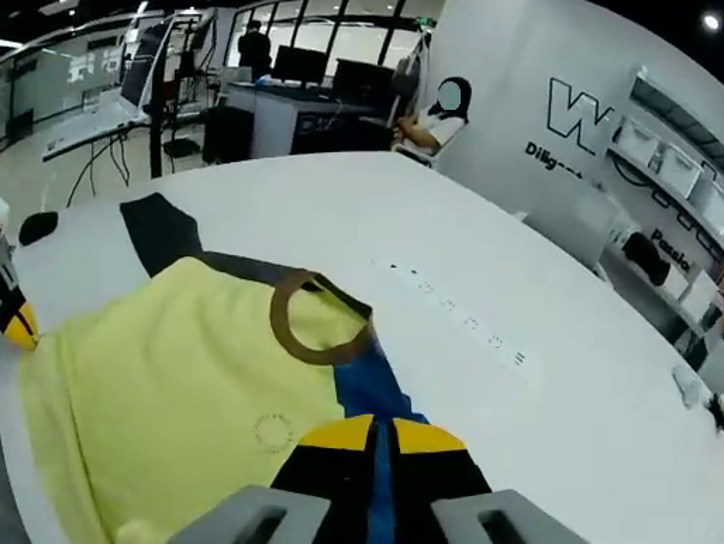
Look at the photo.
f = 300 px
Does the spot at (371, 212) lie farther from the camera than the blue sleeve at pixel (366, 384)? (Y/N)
Y
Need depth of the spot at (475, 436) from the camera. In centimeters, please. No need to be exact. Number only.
25
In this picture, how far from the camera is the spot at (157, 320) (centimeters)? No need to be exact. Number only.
25
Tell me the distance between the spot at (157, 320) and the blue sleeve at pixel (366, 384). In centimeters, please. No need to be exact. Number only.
22
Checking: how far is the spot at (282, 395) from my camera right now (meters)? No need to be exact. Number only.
0.23
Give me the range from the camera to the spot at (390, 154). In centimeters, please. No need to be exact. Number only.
100
